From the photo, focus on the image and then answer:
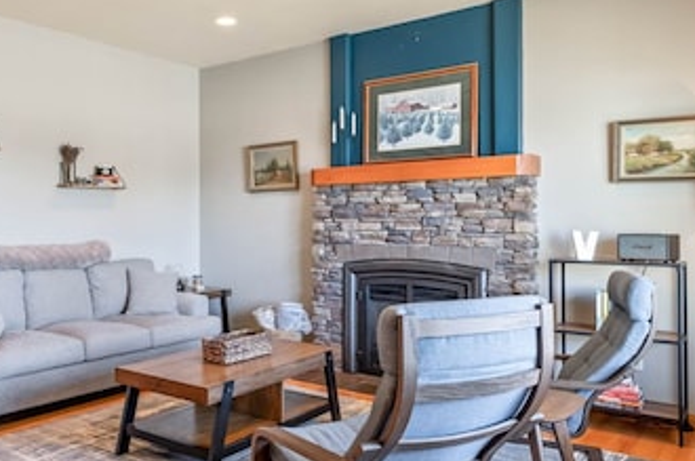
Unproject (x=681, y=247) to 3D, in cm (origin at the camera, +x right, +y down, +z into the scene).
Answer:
(194, 10, 424)

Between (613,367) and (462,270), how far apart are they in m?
1.89

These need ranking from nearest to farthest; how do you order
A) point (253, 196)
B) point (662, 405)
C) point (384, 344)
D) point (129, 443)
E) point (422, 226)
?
point (384, 344)
point (129, 443)
point (662, 405)
point (422, 226)
point (253, 196)

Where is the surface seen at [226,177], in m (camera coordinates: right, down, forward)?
(-1.21, -0.52, 6.03)

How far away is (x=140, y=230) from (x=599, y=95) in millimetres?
3789

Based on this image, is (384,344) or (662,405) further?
(662,405)

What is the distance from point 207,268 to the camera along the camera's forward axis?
6.15 m

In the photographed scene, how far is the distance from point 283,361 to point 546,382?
62.1 inches

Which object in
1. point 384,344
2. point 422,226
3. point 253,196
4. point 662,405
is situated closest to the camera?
point 384,344

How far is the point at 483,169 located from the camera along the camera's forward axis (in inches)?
184

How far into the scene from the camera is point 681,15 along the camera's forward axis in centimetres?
422

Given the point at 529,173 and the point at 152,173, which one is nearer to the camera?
the point at 529,173

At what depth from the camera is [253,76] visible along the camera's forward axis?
231 inches

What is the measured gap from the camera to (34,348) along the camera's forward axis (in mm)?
3567

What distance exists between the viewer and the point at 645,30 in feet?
14.1

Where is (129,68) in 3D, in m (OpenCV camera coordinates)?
(-2.02, -1.50, 5.48)

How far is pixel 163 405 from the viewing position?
3947 mm

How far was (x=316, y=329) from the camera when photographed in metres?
5.33

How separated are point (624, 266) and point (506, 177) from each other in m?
0.90

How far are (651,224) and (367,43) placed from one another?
244cm

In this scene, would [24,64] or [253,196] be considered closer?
[24,64]

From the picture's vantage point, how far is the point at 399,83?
16.7 ft

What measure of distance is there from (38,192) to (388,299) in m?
2.92
